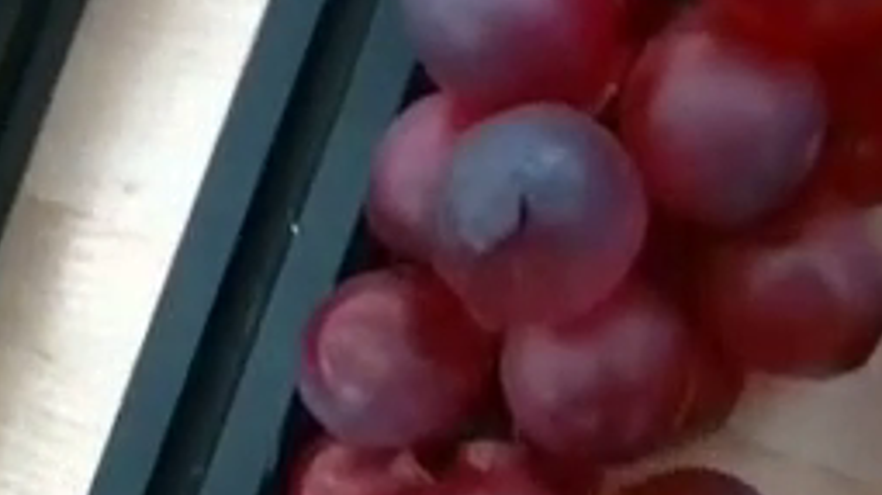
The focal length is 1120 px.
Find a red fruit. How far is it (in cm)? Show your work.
Pixel: (396, 351)
Opposite edges: (325, 300), (458, 432)
Span in the image = √((458 − 325)² + (432 − 300)²) = 187 px
Real span ≈ 1.8 cm
Depth = focal length × real span ÷ span in the image = 1120 × 1.8 ÷ 187 = 10.8 cm
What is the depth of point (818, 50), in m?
0.089
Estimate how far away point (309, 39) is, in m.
0.120
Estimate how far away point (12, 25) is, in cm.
13.1
